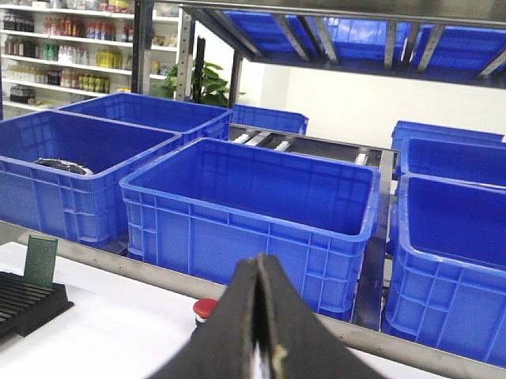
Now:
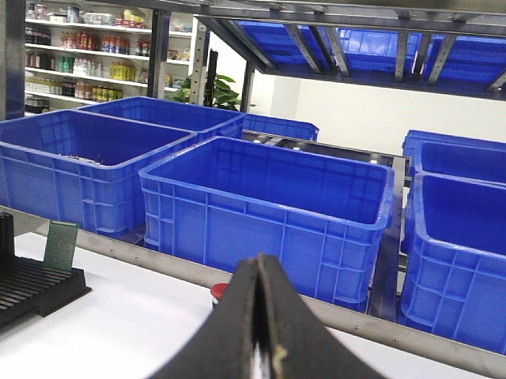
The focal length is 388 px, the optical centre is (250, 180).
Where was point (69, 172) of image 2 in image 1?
[48, 182]
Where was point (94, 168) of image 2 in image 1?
[73, 178]
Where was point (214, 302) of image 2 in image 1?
[197, 319]
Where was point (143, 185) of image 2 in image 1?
[124, 196]
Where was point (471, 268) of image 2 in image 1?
[454, 279]
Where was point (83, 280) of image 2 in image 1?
[64, 296]
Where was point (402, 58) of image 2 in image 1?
[391, 47]
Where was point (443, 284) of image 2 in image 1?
[427, 294]
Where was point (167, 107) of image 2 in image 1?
[151, 104]
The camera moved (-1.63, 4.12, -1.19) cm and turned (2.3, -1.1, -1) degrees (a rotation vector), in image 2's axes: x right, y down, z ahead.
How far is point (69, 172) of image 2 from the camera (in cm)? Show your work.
Same point in image 1: (48, 182)
Lens distortion: small
Corrected for the turn = (48, 182) rotated by (-2.3, 1.1, 1) degrees = (57, 194)
Parallax in y = 194 - 172 = 22 px
Pixels from centre = 194 - 180 = 14 px
Depth = (focal length * move down - pixels from centre * move ahead) / parallax = (388 * 4.12 - 14 * (-1.19)) / 22 = (1598.56 - (-16.66)) / 22 = 1615.22 / 22 = 73.4 cm
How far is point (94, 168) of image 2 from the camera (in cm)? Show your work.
Same point in image 1: (73, 178)
Lens distortion: small
Corrected for the turn = (73, 178) rotated by (-2.3, 1.1, 1) degrees = (82, 191)
Parallax in y = 191 - 168 = 23 px
Pixels from centre = 191 - 180 = 11 px
Depth = (focal length * move down - pixels from centre * move ahead) / parallax = (388 * 4.12 - 11 * (-1.19)) / 23 = (1598.56 - (-13.09)) / 23 = 1611.65 / 23 = 70.1 cm
